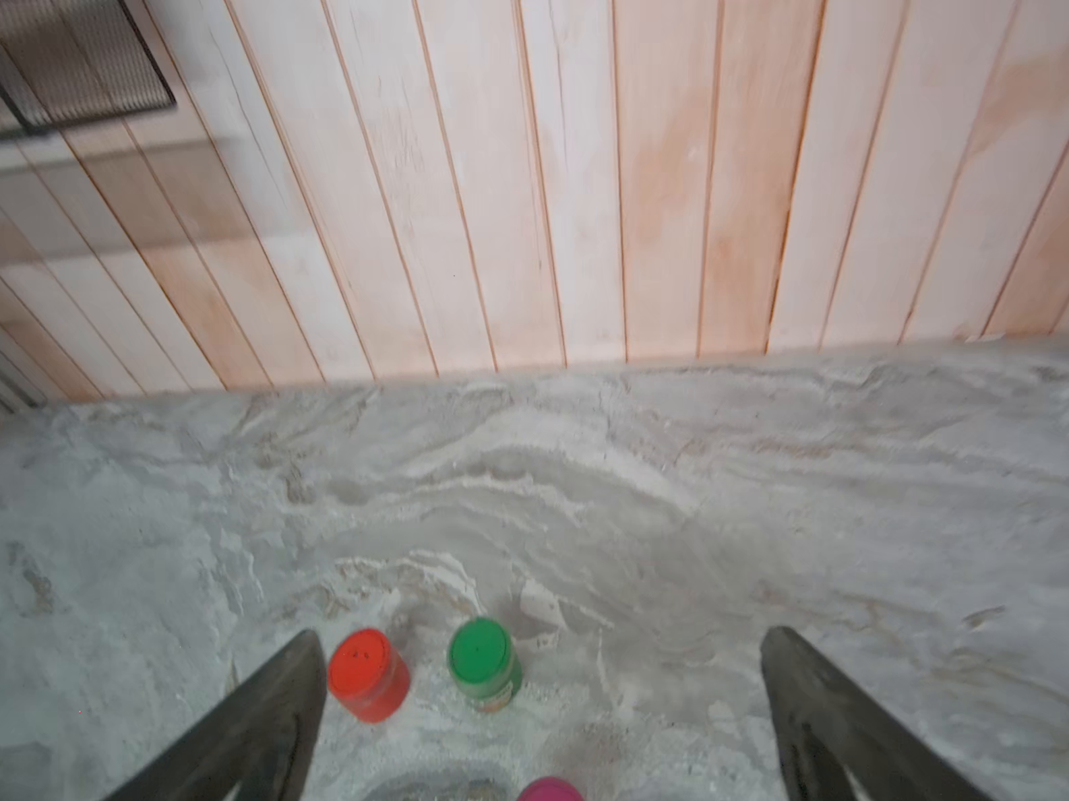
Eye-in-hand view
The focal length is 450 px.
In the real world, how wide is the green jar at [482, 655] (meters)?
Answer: approximately 0.032 meters
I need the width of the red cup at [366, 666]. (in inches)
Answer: approximately 1.7 inches
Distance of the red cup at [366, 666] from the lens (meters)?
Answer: approximately 0.236 meters
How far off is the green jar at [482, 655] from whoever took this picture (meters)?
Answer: approximately 0.232 meters
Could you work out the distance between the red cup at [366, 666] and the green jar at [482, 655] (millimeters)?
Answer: approximately 62 millimeters
